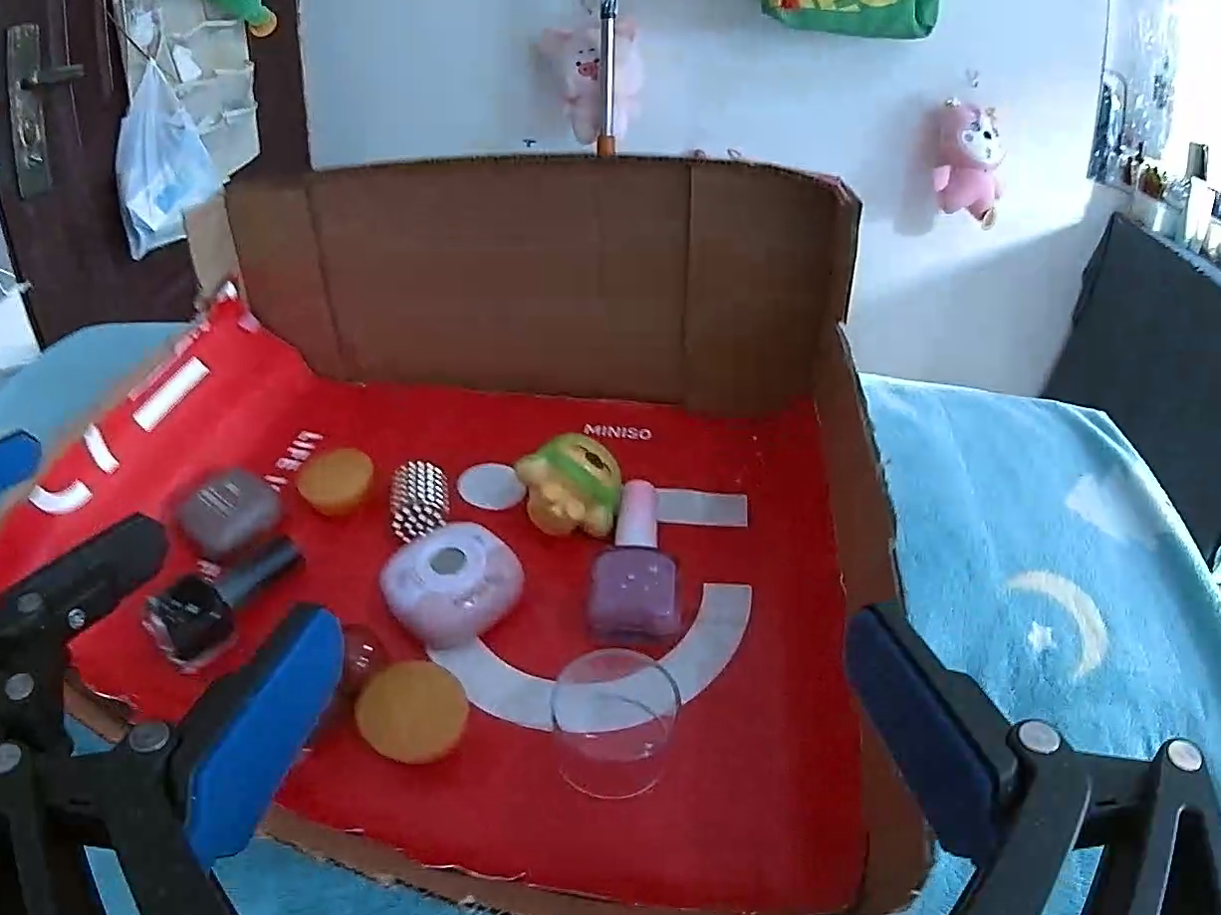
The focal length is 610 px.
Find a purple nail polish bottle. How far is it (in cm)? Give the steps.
Location: (630, 578)
Edge pixels: (595, 562), (671, 559)
Size in the image = √((671 − 595)² + (562 − 559)²) = 76 px
Real size ≈ 2.9 cm
Distance from the camera = focal length × real size / size in the image = 610 × 2.9 / 76 = 23.3 cm
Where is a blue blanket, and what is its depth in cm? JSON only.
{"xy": [1051, 570], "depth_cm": 23.1}
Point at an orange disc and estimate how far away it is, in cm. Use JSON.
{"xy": [409, 714], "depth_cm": 17.4}
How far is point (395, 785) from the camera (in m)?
0.17
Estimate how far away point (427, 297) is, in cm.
32.3
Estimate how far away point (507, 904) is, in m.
0.11
